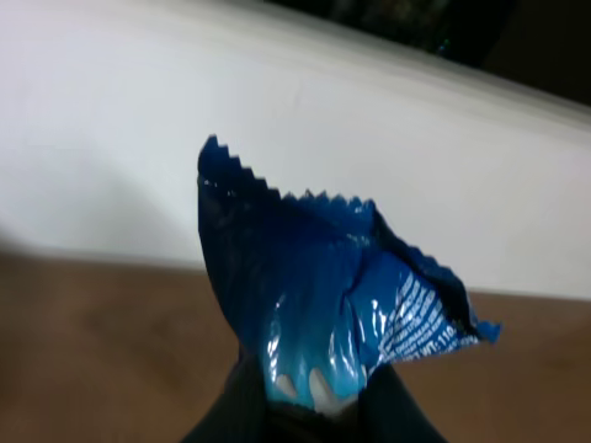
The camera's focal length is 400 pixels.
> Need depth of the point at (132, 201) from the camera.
50.9 centimeters
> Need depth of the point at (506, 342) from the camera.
71.7 centimeters
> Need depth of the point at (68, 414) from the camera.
43.3 centimeters
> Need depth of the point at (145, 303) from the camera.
54.9 centimeters
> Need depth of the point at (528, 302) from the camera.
82.2 centimeters
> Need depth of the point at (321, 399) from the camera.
6.9 centimeters
